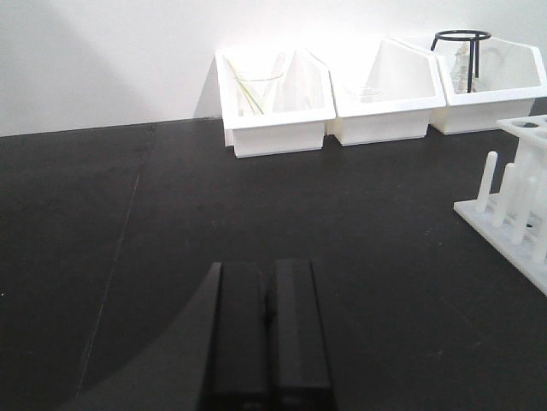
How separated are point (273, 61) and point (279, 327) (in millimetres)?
717

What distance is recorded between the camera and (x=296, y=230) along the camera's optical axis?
0.44m

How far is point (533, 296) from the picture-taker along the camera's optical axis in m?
0.34

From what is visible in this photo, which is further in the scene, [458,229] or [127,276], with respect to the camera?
[458,229]

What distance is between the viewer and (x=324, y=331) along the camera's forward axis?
8.4 cm

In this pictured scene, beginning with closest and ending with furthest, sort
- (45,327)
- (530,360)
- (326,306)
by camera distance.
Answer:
(326,306) → (530,360) → (45,327)

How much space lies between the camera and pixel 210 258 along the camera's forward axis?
40.9cm

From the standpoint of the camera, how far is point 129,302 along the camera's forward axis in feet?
1.19

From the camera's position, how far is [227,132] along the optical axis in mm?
628

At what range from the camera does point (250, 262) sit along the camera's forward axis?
0.40 m

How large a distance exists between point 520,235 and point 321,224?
182mm

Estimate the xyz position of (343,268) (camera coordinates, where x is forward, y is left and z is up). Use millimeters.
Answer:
(384, -75, -76)

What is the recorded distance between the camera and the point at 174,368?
0.229 feet

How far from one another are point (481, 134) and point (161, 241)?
1.629ft

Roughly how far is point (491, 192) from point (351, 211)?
166 millimetres

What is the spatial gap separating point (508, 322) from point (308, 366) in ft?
1.01

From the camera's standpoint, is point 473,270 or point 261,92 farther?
point 261,92

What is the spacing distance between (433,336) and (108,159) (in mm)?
512

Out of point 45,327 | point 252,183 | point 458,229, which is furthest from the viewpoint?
point 252,183

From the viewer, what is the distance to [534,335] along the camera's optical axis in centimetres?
30.4

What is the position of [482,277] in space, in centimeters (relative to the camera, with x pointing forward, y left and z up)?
(36.1, -19.0, -7.9)

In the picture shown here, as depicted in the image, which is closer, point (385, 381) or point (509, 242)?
point (385, 381)

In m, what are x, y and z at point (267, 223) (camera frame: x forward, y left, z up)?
(0.456, -0.006, -0.041)
